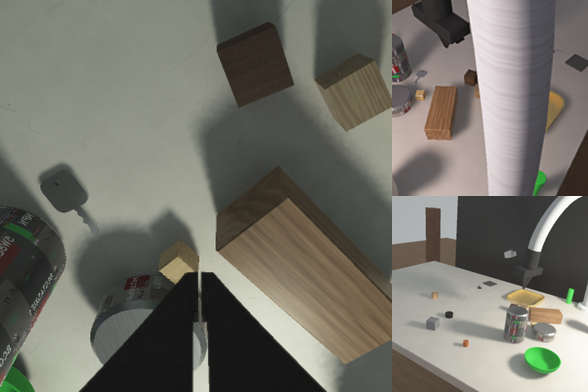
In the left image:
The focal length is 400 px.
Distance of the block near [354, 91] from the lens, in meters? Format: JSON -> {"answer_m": 0.202}
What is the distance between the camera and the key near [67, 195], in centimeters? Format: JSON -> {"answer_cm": 26.4}
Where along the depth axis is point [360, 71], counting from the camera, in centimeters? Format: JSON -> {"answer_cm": 19.7}
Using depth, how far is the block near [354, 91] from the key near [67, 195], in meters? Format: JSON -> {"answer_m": 0.186}
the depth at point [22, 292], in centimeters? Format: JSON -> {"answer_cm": 22.6}
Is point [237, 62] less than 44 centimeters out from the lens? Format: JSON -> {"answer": true}
